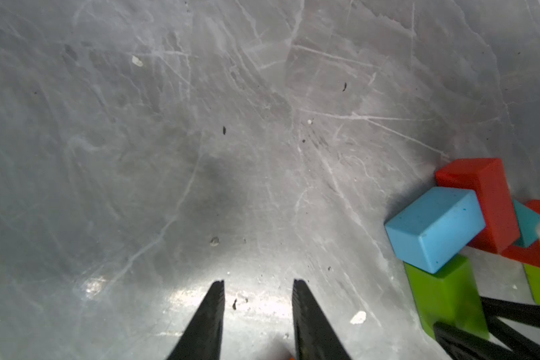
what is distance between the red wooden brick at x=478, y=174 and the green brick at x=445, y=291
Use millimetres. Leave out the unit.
78
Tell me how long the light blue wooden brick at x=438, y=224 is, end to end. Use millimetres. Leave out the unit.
66
